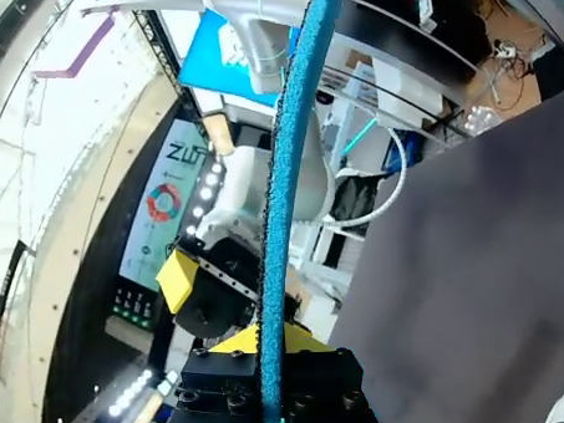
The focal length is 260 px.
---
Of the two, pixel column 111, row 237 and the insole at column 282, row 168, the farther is pixel column 111, row 237.
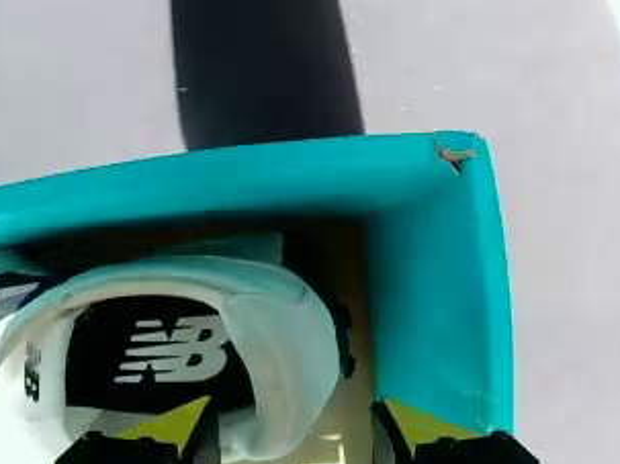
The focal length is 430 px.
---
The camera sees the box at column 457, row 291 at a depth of 0.1 m.
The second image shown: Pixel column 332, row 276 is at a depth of 0.2 m.
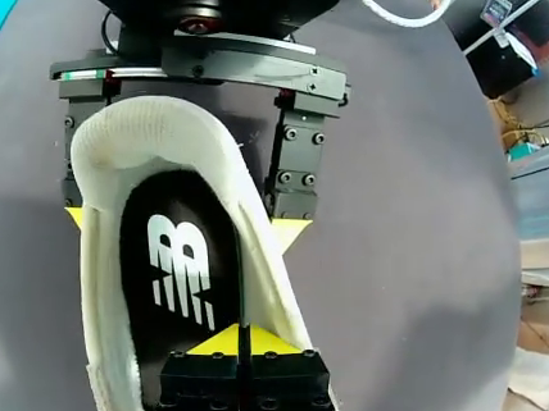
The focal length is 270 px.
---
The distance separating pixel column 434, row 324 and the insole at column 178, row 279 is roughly 0.2 m.
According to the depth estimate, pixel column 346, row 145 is 0.2 m from the camera.
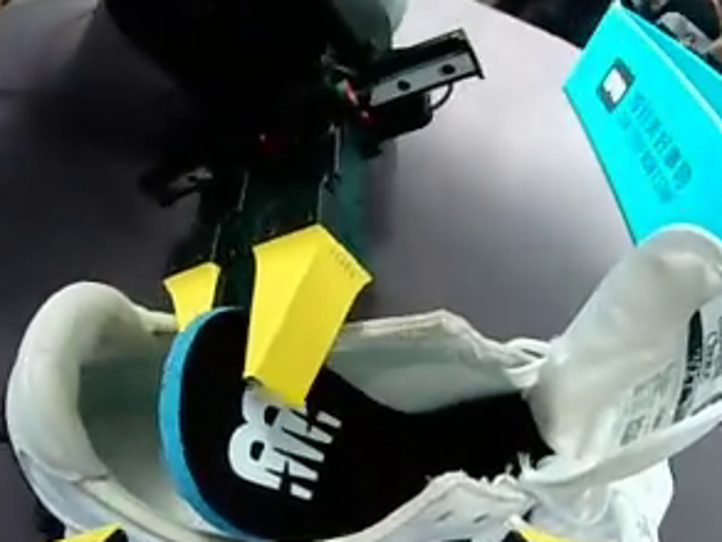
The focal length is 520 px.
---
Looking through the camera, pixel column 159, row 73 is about 0.4 m away.
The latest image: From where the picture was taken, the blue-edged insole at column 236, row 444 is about 0.1 m away.
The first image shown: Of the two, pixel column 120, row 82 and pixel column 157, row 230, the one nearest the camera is pixel column 120, row 82.
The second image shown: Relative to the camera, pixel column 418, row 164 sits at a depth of 0.1 m.
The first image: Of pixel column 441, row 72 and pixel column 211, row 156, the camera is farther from pixel column 211, row 156.
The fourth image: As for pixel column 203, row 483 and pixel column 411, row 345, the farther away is pixel column 411, row 345.
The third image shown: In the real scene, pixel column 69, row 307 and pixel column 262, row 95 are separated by 0.2 m, point to point.
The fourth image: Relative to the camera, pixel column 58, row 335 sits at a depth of 0.1 m.
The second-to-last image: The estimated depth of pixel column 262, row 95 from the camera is 0.2 m.
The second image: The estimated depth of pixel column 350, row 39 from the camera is 0.2 m.
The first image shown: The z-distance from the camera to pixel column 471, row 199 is 0.4 m.
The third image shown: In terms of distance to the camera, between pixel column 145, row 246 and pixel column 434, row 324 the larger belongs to pixel column 434, row 324.
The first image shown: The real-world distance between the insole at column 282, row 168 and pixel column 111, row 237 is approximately 6.3 m.
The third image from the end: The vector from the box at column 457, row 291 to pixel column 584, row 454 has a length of 0.3 m.
